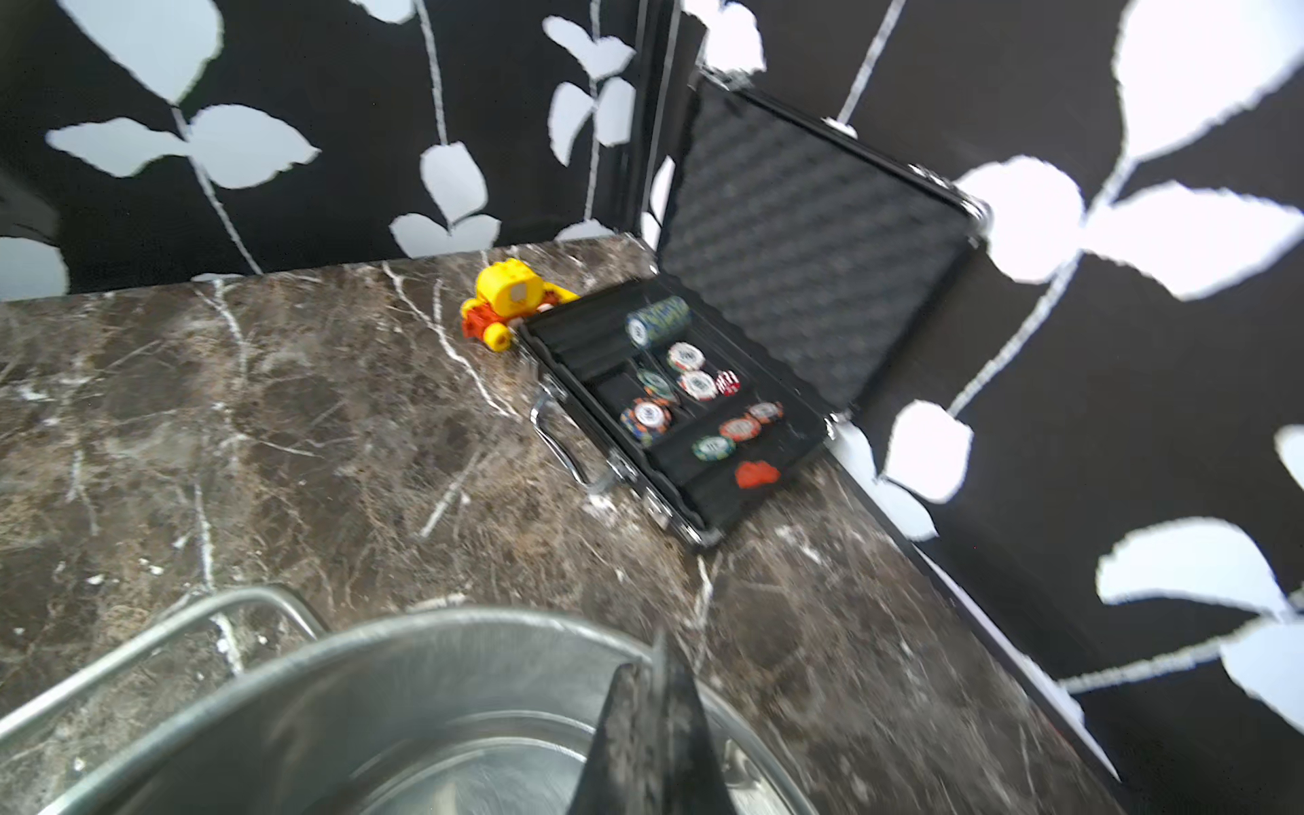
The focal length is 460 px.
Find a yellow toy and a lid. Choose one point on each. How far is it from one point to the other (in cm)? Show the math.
Yellow toy: at (513, 293), depth: about 47.9 cm
Lid: at (812, 239), depth: about 42.6 cm
Difference in the image plane: about 29.6 cm
Depth difference = 47.9 - 42.6 = 5.3 cm
Total distance = sqrt(difference in the image plane^2 + depth difference^2) = sqrt(29.6^2 + 5.3^2) = 30.1 cm
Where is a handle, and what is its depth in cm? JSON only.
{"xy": [255, 595], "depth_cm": 15.7}
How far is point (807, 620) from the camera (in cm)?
36.8
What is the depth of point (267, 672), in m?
0.146
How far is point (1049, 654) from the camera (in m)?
0.375
